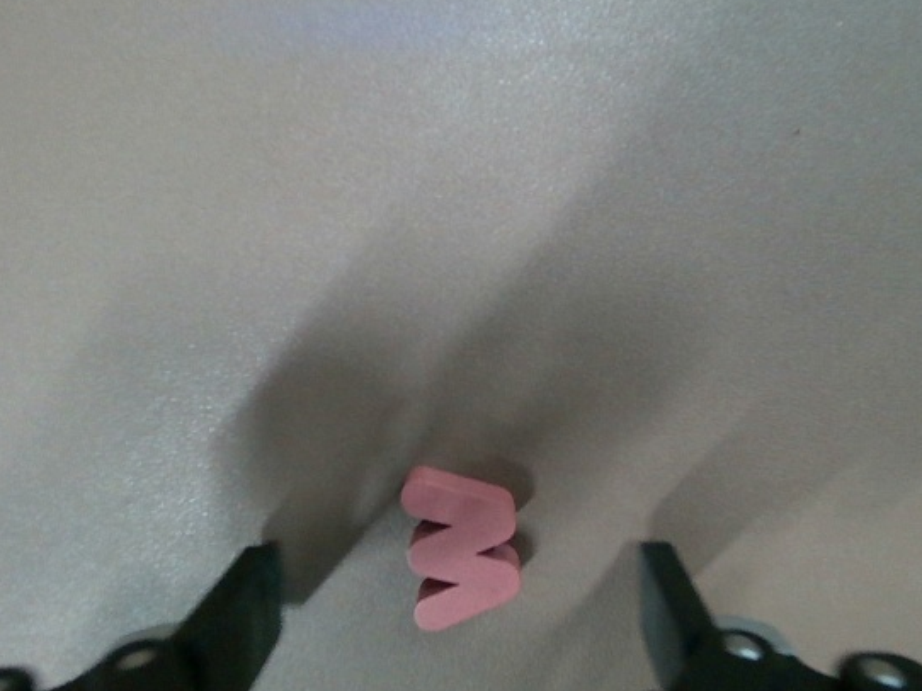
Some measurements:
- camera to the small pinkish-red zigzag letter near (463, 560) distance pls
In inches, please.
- 5.8 in.
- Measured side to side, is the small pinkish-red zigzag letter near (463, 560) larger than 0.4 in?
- Yes.
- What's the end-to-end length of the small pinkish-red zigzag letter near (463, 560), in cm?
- 3.3 cm.
